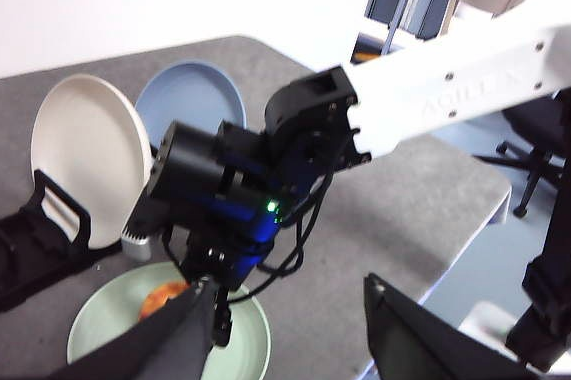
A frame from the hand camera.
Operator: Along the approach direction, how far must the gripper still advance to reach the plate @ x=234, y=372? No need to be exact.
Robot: I'd say 0.27m.
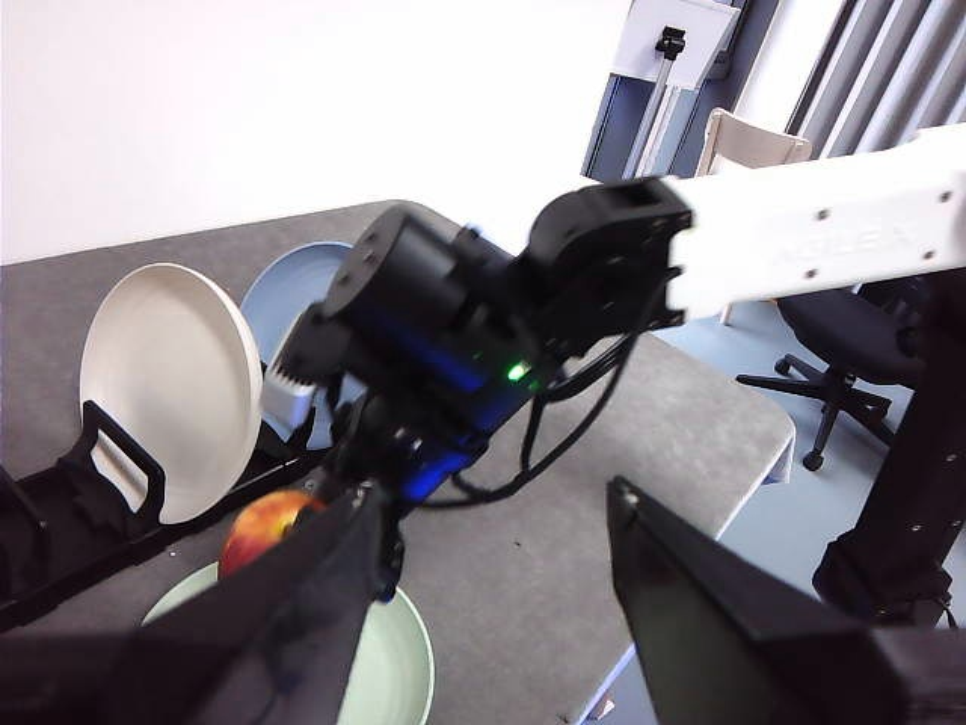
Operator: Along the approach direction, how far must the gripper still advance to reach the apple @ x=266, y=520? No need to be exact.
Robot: I'd say 0.21m.
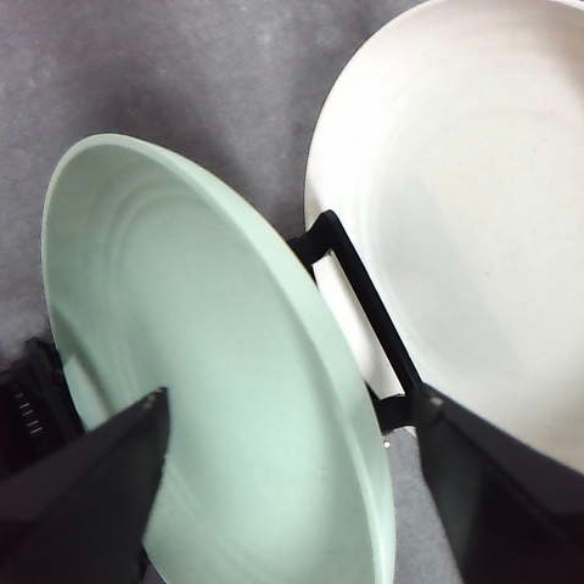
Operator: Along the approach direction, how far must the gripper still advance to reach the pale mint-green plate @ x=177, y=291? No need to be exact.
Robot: I'd say 0.08m.
